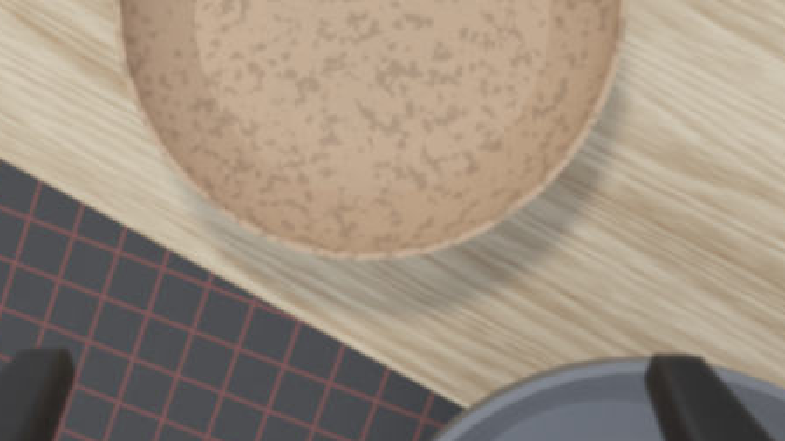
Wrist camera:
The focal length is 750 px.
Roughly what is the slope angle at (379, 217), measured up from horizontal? 52 deg
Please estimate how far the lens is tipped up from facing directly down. 6 deg
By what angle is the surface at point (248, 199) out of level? 60 deg
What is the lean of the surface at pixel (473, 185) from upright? 38 deg
